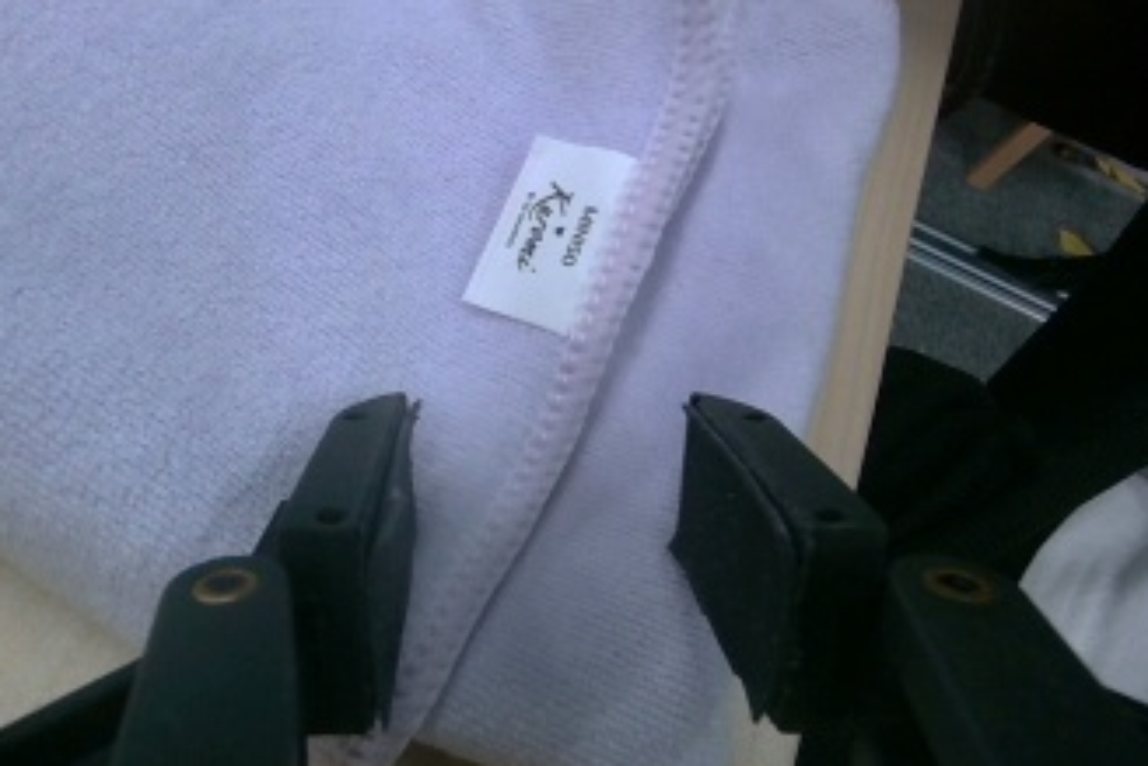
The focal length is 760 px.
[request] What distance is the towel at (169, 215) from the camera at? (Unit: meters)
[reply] 0.125 meters
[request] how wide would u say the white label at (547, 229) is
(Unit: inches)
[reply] 0.8 inches
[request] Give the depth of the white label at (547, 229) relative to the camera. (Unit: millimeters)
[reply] 138 millimeters
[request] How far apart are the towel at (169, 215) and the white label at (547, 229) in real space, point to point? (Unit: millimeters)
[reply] 65 millimeters
